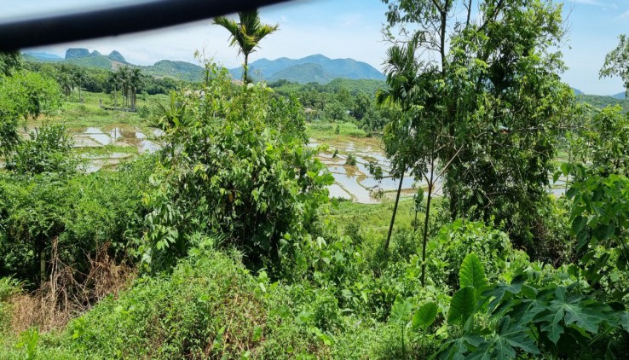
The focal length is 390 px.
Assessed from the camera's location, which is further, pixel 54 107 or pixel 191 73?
pixel 54 107

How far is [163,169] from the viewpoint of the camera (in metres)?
3.30

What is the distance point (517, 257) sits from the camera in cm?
397

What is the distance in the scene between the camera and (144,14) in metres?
0.87

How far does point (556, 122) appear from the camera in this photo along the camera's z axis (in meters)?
7.49

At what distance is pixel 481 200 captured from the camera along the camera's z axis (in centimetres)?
743

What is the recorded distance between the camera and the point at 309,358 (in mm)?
2180

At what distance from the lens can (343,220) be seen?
627 inches

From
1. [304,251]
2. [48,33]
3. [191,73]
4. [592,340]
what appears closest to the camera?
[48,33]

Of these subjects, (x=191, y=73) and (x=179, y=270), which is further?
(x=191, y=73)

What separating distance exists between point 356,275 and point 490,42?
19.5 ft

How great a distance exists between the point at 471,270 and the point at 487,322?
0.35 meters

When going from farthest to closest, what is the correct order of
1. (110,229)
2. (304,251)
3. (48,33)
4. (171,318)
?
(110,229) → (304,251) → (171,318) → (48,33)

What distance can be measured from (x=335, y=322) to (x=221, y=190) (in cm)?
135

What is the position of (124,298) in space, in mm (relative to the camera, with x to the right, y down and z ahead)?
(-1373, 854, 2836)

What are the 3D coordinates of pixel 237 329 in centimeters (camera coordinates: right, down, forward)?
(-46, 89, 233)

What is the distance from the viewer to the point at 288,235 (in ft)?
10.4

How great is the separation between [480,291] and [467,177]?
6.54m

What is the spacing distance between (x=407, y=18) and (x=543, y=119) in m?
3.29

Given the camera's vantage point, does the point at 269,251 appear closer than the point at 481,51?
Yes

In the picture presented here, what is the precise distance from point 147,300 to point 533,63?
7491mm

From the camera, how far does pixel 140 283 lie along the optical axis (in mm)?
2871

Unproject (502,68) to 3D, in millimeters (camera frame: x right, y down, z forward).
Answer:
(3678, -2177, 7668)
